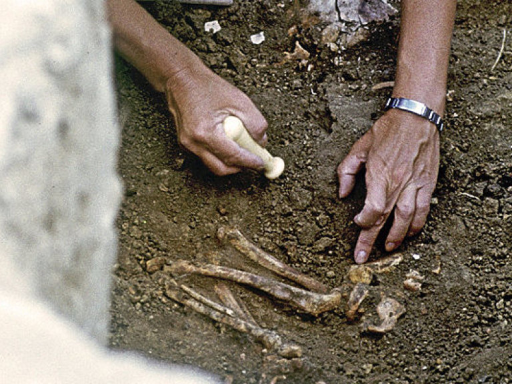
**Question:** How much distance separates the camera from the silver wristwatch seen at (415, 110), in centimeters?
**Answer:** 93.8 centimeters.

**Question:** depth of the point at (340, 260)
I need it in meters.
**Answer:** 0.897 meters.

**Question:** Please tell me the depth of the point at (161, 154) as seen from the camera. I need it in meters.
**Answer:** 0.922 meters.

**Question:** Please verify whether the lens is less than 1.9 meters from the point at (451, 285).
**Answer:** Yes.

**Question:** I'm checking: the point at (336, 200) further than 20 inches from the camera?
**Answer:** Yes.

